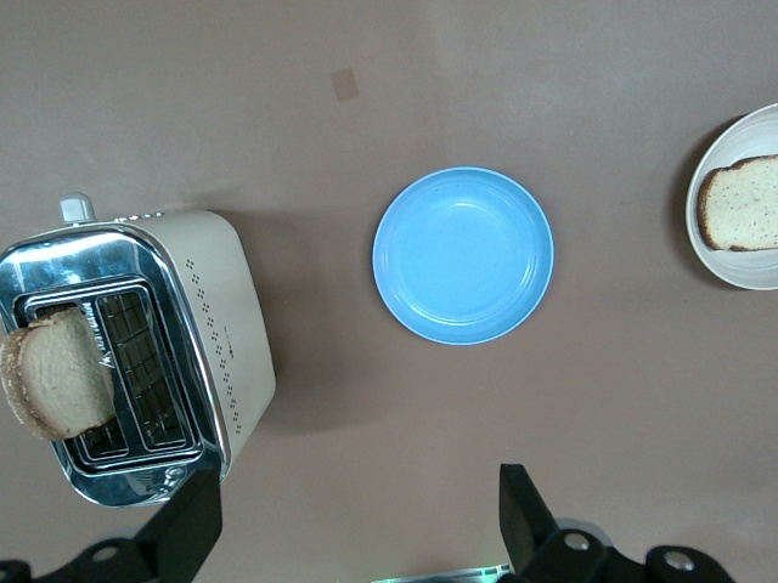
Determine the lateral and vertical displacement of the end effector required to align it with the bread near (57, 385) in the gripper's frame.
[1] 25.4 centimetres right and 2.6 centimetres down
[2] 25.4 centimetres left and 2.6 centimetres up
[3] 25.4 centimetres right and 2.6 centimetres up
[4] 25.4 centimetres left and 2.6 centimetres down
4
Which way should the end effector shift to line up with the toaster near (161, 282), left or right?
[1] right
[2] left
2
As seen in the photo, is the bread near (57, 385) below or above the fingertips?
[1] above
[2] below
1
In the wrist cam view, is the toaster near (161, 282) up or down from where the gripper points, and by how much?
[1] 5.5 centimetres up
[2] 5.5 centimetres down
1
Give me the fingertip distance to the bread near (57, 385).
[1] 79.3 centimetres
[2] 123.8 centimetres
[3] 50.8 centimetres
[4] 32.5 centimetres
4
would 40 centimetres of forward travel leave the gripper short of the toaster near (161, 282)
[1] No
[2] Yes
1
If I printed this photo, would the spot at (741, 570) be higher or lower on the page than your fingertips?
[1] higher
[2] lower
2
